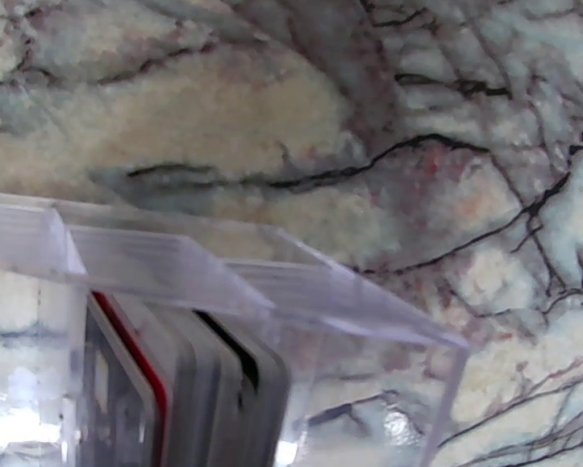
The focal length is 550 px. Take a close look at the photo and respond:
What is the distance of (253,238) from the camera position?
0.471 feet

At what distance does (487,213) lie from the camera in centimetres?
15.5

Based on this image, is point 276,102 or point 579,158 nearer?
point 276,102

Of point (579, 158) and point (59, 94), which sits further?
point (579, 158)

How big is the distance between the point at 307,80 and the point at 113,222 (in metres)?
0.063

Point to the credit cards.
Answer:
(214, 398)

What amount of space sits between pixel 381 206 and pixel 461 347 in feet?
0.178

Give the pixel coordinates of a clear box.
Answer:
(5, 380)

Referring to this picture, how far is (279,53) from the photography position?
0.441 feet

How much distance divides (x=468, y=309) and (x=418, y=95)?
0.066 metres

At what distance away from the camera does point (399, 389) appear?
0.531 ft

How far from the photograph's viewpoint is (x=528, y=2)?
0.144m

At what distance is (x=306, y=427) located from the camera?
0.522 feet

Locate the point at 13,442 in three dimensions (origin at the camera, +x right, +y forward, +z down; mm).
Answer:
(-85, 144, 67)

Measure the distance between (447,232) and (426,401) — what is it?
0.055 metres

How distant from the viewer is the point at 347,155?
14.3 cm

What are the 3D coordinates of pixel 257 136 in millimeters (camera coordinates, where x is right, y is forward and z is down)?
(-8, 138, -25)

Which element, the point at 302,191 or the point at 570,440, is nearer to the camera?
the point at 302,191

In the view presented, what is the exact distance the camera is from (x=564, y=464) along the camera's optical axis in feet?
0.616
